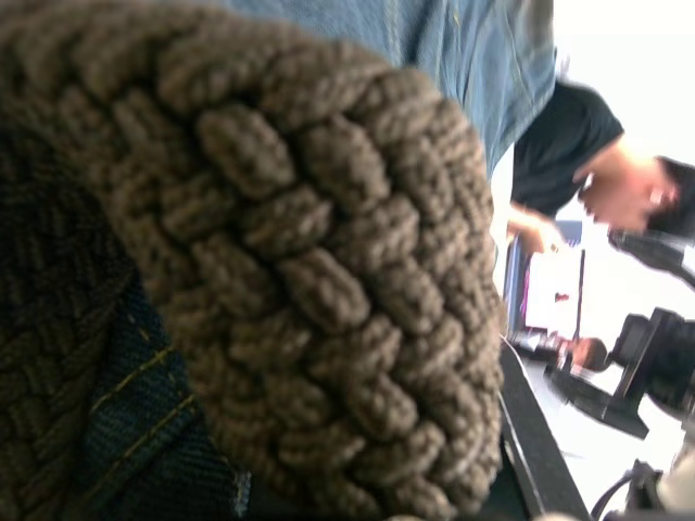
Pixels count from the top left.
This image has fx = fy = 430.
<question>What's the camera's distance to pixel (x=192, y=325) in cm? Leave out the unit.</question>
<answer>5.7</answer>
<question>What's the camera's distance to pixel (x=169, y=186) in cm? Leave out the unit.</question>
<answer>5.4</answer>
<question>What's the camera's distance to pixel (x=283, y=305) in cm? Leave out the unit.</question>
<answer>5.5</answer>
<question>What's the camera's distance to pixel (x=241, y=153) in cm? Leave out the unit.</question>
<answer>5.1</answer>
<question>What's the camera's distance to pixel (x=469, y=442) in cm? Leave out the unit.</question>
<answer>6.0</answer>
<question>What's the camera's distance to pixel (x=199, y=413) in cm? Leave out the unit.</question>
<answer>7.7</answer>
